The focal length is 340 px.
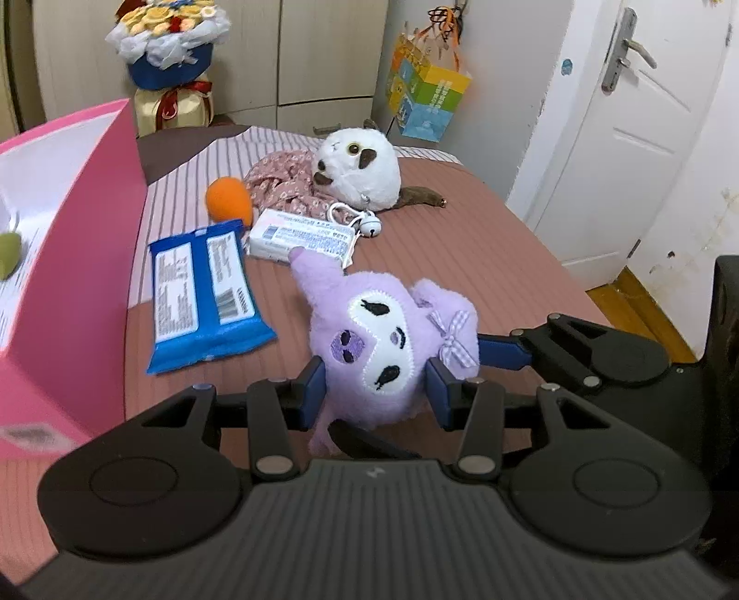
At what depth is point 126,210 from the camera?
9.05 inches

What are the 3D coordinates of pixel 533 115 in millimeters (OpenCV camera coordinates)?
(310, -330, 560)

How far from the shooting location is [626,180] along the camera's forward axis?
0.793 m

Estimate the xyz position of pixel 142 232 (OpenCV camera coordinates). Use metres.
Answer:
(-0.213, -0.049, 0.263)

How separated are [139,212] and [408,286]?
0.851ft

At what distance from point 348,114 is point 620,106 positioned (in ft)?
2.756

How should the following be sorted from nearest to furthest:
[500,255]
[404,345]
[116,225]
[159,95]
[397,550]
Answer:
[397,550] < [404,345] < [116,225] < [500,255] < [159,95]

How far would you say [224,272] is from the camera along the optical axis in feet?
0.721

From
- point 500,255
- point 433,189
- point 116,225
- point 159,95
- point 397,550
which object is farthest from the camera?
point 159,95

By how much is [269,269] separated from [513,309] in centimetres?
19.7

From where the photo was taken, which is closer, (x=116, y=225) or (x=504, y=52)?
(x=116, y=225)

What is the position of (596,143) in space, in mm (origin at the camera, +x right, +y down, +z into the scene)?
(530, -338, 646)

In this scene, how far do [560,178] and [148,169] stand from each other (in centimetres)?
80.1

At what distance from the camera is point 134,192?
0.842ft

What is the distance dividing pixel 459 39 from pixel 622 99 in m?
0.416

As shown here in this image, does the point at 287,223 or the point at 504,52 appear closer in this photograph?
the point at 287,223

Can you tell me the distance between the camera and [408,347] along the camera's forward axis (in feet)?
0.489

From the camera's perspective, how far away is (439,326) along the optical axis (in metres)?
0.165

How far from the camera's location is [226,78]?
0.765m

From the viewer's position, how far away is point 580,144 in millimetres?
634

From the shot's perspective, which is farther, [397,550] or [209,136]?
[209,136]

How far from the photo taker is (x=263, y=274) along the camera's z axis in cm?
25.1

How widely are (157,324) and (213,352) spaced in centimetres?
4.2
